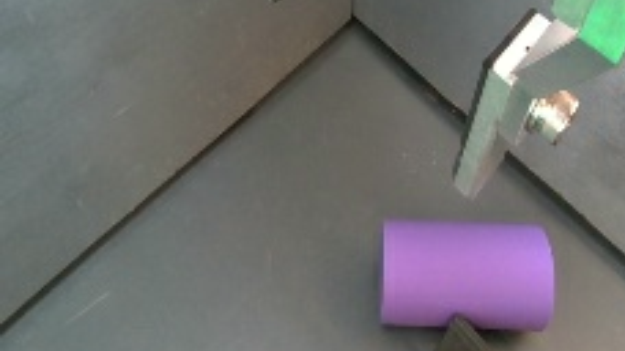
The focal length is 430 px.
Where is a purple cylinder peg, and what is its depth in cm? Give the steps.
Location: (494, 275)
Edges: (385, 272), (552, 279)
Size in the image = sqrt((552 - 385)**2 + (279 - 272)**2) = 167 px
Actual size ~ 9.7 cm
Depth = focal length * actual size / size in the image = 430 * 9.7 / 167 = 25.0 cm
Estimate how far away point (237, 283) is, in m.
0.298
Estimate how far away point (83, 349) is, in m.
0.278
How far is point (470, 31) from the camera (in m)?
0.349
